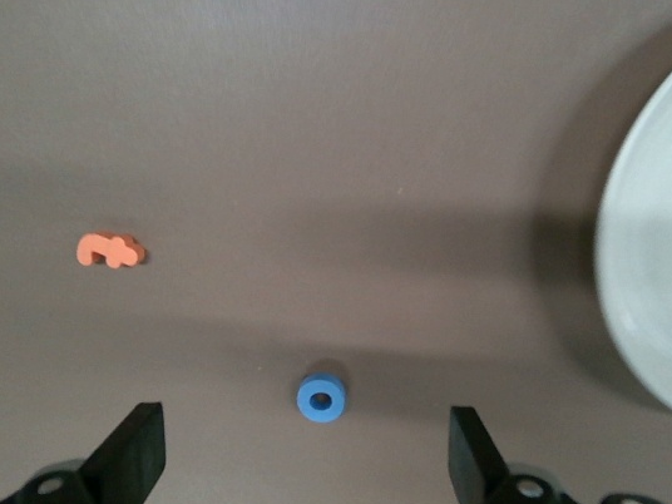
Say the depth of the surface at column 404, row 186. Give it in centimeters. -> 22.4 cm
Depth to the surface at column 261, row 181, please. Give it in centimeters. -> 23.0 cm
How far is the surface at column 299, row 187 from where the picture was taken, in centimeters? -> 22.9 cm
dist the surface at column 261, row 181 to the surface at column 404, row 186, in centimeters? -> 6.7 cm
distance camera the surface at column 602, row 413
Give it in centimeters. -> 24.4 cm
What's the range from the camera to the surface at column 316, row 80, in centimeters? -> 21.5 cm
